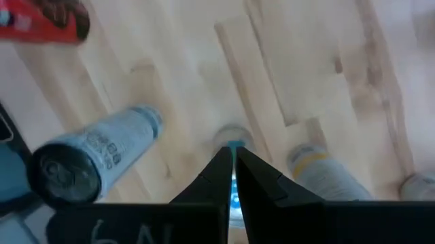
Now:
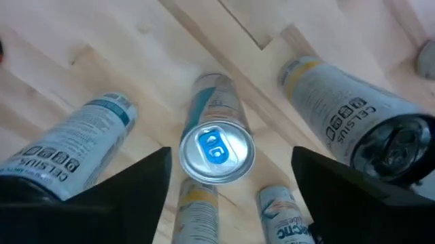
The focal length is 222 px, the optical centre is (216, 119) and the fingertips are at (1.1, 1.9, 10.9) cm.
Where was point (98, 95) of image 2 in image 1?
[139, 104]
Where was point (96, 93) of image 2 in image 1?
[136, 101]
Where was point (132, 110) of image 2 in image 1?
[161, 127]
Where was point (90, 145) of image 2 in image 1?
[130, 146]
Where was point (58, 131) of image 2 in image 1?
[111, 124]
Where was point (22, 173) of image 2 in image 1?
[86, 150]
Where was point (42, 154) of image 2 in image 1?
[101, 140]
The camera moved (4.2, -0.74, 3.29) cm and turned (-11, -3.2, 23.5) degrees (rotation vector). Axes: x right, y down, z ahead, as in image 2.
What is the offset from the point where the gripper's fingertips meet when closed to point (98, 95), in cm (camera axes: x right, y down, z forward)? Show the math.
Match in image 1: (139, 104)
Lens distortion: small
Corrected for the turn = (139, 104) rotated by (11, 3.2, -23.5) degrees = (143, 92)
Disparity in x = 143 - 98 = 45 px
Pixels from centre = 143 - 216 = -73 px
Depth = (focal length × move right - pixels from centre × move ahead) / disparity = (222 × 4.2 - (-73) × 3.29) / 45 = (932.4 - (-240.17)) / 45 = 1172.57 / 45 = 26.1 cm
Right of the camera = (x - centre x) × depth / focal length = (98 - 216) × 26.1 / 222 = -13.9 cm
Down from the camera = (y - centre y) × depth / focal length = (95 - 119) × 26.1 / 222 = -2.8 cm
Offset = (right, down, depth) - fingertips = (-13.9, -2.8, 26.1) - (1.1, 1.9, 10.9) = (-15.0, -4.7, 15.2) cm
Between the fingers? no
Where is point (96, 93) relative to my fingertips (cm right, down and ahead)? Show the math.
Match in image 1: (136, 101)
Lens distortion: small
Corrected for the turn = (136, 101) rotated by (11, 3.2, -23.5) degrees = (139, 90)
Disparity in x = 139 - 96 = 43 px
Pixels from centre = 139 - 216 = -77 px
Depth = (focal length × move right - pixels from centre × move ahead) / disparity = (222 × 4.2 - (-77) × 3.29) / 43 = (932.4 - (-253.33)) / 43 = 1185.73 / 43 = 27.6 cm
Right of the camera ≈ -15.1 cm
Down from the camera ≈ -3.2 cm
Offset = (right, down, depth) - fingertips = (-15.1, -3.2, 27.6) - (1.1, 1.9, 10.9) = (-16.2, -5.1, 16.7) cm
Between the fingers? no
